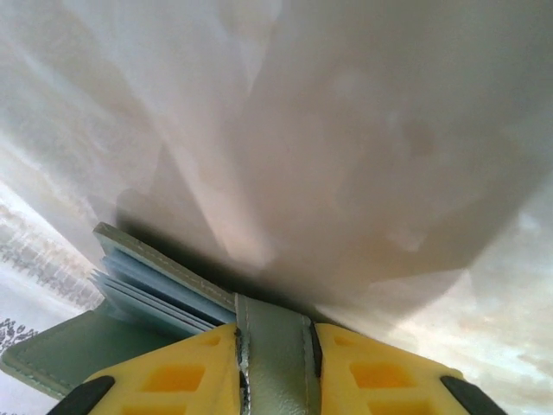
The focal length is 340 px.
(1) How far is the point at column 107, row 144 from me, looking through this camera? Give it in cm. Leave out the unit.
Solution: 6.6
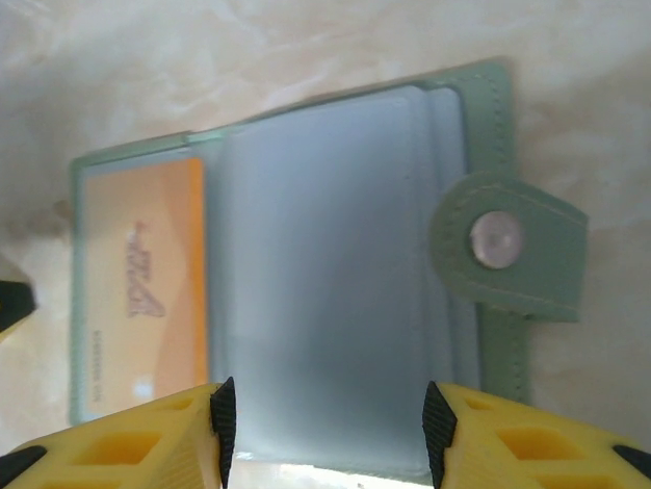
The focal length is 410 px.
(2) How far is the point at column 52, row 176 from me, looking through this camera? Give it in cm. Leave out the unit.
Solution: 17.5
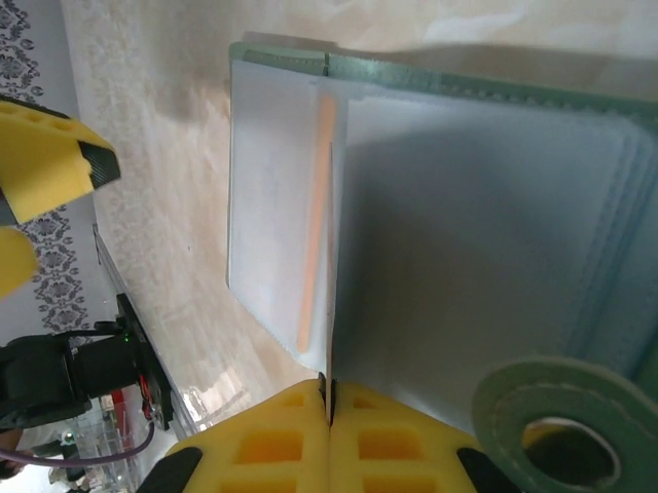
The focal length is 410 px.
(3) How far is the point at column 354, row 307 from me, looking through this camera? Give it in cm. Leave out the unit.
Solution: 11.6
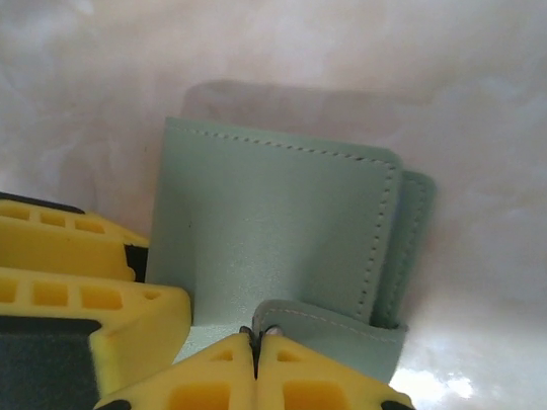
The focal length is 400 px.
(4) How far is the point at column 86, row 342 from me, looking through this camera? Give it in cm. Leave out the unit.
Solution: 8.1
